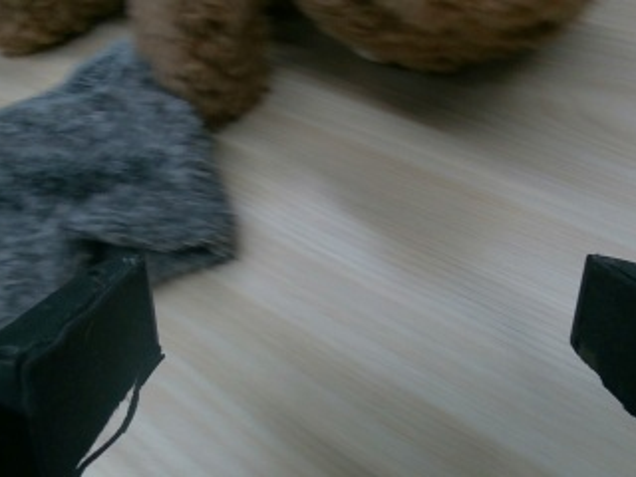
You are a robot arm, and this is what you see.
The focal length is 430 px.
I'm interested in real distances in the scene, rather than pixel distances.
<question>dist point x=177, y=448 to point x=317, y=122?</question>
<answer>The real-world distance between point x=177, y=448 and point x=317, y=122 is approximately 0.139 metres.</answer>
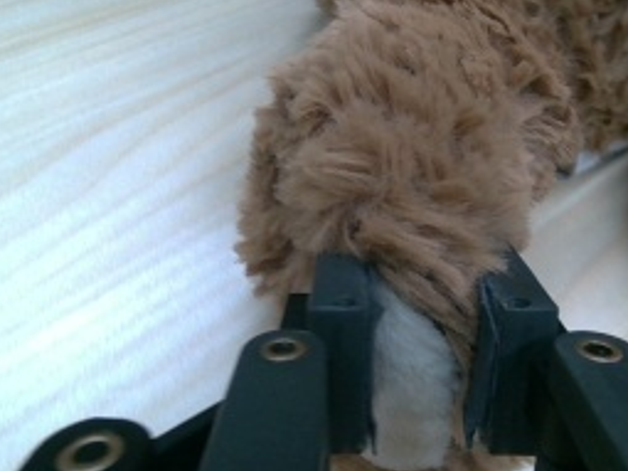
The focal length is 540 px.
<question>dist point x=107, y=307 to point x=321, y=380?</question>
<answer>The real-world distance between point x=107, y=307 and point x=321, y=380 is approximately 0.093 metres.</answer>
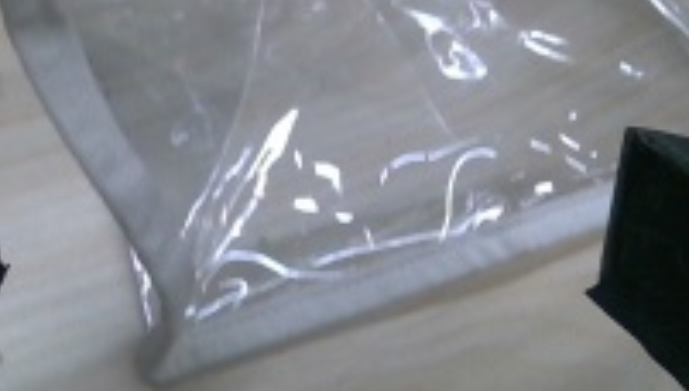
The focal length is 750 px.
<question>dist point x=656, y=337 to point x=365, y=97?</question>
<answer>The real-world distance between point x=656, y=337 and point x=365, y=97 is approximately 0.151 metres.</answer>
